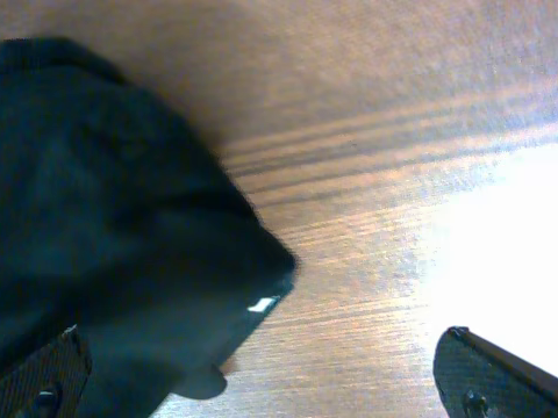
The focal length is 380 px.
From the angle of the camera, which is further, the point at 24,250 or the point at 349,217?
the point at 349,217

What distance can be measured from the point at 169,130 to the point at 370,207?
0.105 metres

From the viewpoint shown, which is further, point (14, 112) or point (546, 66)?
point (546, 66)

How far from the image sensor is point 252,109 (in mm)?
190

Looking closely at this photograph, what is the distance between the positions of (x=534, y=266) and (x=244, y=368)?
0.165 meters

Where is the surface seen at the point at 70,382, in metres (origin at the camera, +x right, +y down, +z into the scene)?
(-0.049, 0.041, 0.086)

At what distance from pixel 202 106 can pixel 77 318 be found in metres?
0.116

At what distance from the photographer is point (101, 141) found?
0.147 metres

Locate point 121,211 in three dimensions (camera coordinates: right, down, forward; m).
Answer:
(-0.063, 0.001, 0.147)

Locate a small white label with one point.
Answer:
(262, 304)

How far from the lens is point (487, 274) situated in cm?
19.5

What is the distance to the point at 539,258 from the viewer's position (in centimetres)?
19.0

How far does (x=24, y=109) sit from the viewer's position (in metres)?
0.149

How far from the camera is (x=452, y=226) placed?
19.1 centimetres

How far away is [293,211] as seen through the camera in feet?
0.655

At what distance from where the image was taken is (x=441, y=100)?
179mm

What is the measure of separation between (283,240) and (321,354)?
7.1 centimetres

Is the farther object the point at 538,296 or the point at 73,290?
the point at 538,296
